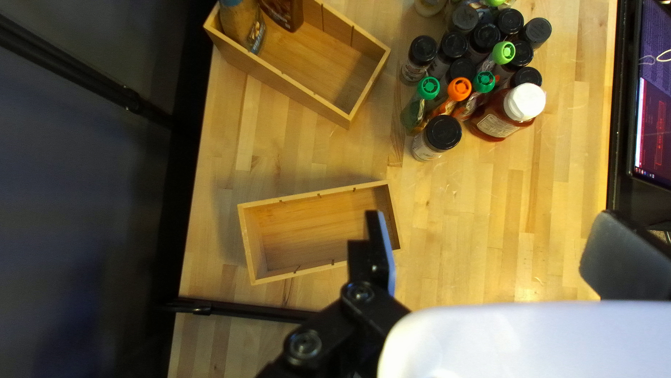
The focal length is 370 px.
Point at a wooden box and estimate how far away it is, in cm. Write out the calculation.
Pixel: (299, 227)
Endpoints: (243, 245), (394, 217)
Size in pixels = √((394 − 243)² + (245 − 217)²) = 154 px
True size ≈ 26.2 cm
Distance from the camera = focal length × true size ÷ size in pixels = 370 × 26.2 ÷ 154 = 62.9 cm
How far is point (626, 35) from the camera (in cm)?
69.8
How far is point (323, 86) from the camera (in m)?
0.688
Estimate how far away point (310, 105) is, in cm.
67.7
